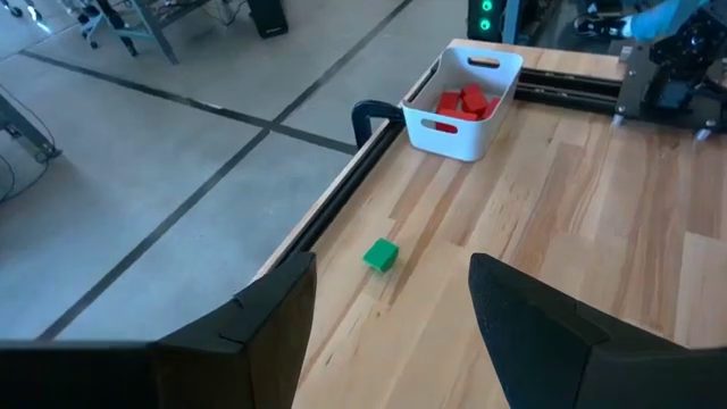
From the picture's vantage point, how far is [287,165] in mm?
2010

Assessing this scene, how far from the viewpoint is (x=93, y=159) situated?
2366mm

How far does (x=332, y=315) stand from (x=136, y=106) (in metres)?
2.98

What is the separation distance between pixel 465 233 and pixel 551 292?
0.41 m

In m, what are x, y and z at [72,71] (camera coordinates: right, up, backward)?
(-2.737, 1.278, -3.391)

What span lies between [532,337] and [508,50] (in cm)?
81.4

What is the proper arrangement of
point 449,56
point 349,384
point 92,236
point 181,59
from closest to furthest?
point 349,384 < point 449,56 < point 92,236 < point 181,59

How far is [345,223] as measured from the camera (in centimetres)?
52.8

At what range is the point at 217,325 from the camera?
0.06 metres

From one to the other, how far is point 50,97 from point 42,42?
1529mm

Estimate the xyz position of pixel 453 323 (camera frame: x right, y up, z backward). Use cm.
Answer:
(9.8, -12.8, -40.9)

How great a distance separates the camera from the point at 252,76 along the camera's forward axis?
276.0 cm

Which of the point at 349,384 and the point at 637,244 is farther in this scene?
the point at 637,244

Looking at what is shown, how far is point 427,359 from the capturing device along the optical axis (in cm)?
38.9

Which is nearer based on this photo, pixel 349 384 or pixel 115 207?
pixel 349 384

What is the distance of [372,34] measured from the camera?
114.81 inches

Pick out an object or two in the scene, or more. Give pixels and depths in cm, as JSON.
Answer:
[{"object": "green block", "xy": [381, 255], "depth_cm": 45.9}]

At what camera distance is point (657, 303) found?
1.270ft
